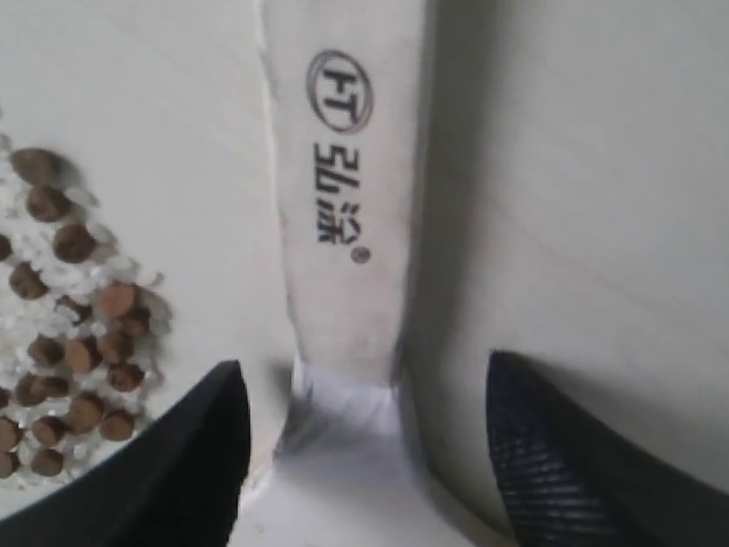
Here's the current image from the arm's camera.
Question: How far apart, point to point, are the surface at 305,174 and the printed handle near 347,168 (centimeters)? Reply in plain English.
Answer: In the real scene, the surface at 305,174 and the printed handle near 347,168 are separated by 0.7 cm, point to point.

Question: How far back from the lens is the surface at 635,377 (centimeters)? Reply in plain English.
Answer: The z-distance from the camera to the surface at 635,377 is 12.1 cm.

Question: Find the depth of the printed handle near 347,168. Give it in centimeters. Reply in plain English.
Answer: The distance between the lens and the printed handle near 347,168 is 9.1 cm.

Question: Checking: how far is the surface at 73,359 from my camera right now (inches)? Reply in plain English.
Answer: The depth of the surface at 73,359 is 5.1 in.

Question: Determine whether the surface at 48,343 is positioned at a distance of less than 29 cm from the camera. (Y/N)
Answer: Y

